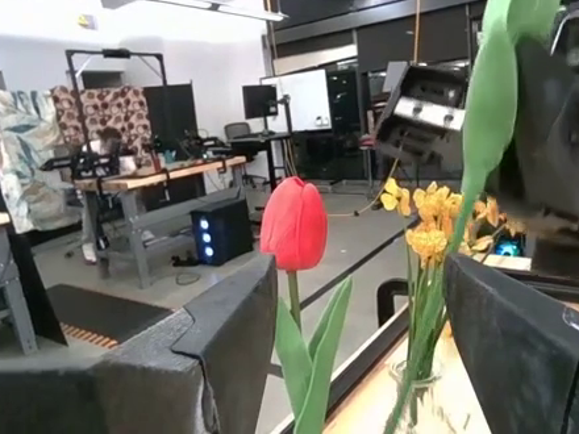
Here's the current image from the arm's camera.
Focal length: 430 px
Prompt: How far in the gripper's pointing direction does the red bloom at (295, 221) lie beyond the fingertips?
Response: 9.7 cm

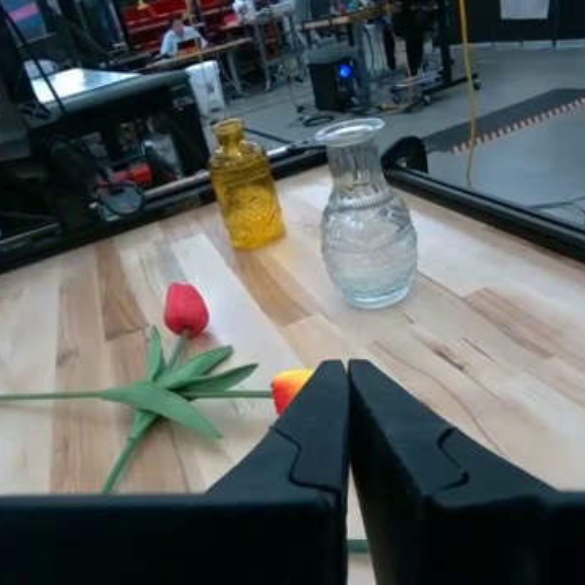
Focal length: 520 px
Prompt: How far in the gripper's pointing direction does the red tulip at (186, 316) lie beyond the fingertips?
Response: 28.0 cm

